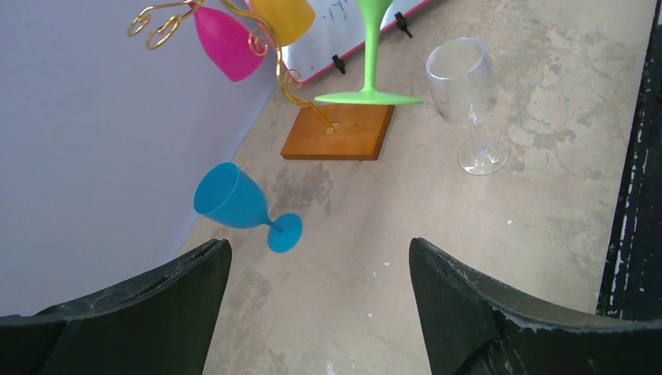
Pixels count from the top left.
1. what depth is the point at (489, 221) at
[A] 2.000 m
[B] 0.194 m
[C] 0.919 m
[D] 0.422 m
[D] 0.422 m
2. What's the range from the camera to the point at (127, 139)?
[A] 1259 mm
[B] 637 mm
[B] 637 mm
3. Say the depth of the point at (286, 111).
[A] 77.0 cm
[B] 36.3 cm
[A] 77.0 cm
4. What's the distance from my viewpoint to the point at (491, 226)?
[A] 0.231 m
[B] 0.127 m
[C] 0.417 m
[C] 0.417 m
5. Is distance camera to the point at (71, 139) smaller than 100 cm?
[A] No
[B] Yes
[B] Yes
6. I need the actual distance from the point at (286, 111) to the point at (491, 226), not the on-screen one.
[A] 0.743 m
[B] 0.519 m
[B] 0.519 m
